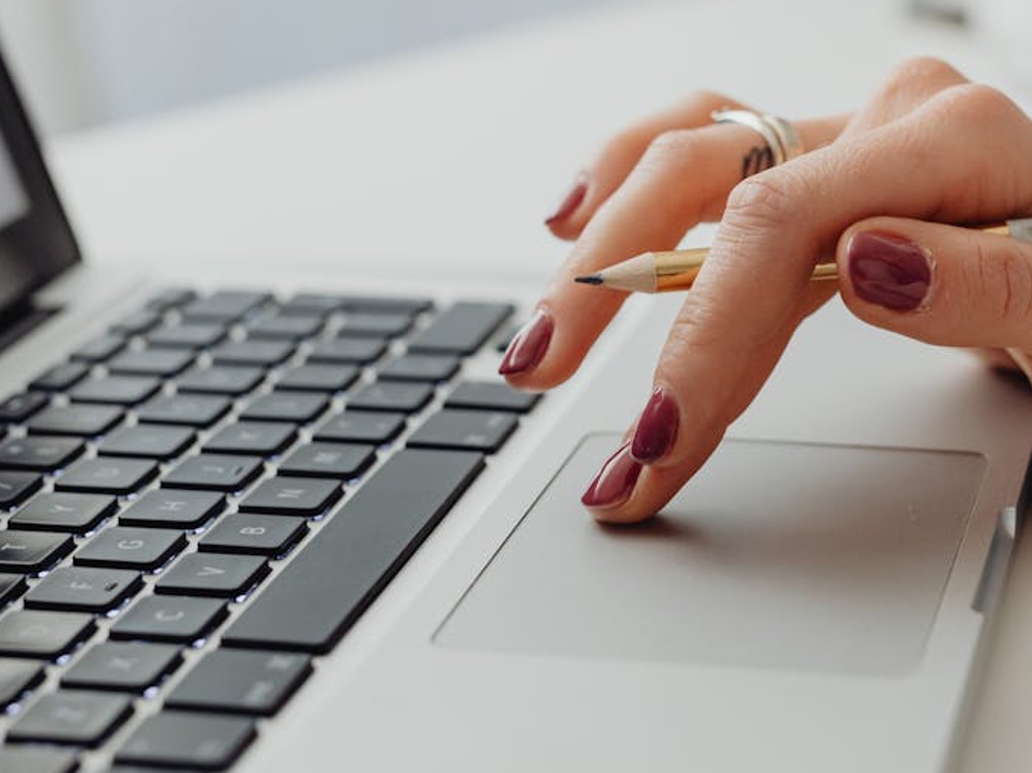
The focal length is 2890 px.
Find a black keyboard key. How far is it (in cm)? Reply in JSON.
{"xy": [355, 553], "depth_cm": 52.6}
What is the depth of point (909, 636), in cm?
49.3
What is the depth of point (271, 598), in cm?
50.8
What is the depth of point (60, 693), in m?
0.48
